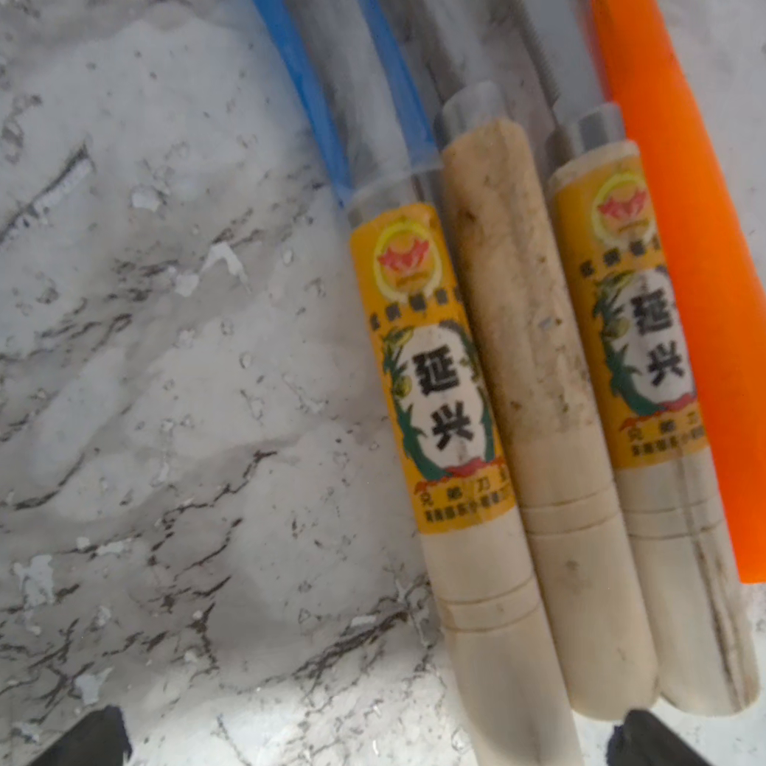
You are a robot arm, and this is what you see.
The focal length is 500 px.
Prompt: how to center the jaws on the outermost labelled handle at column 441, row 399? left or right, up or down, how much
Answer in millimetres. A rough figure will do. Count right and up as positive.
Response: [18, 50]

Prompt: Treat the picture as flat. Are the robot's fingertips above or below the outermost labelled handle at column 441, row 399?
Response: below

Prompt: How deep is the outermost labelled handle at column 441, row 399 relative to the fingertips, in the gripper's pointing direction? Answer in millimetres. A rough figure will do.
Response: 34

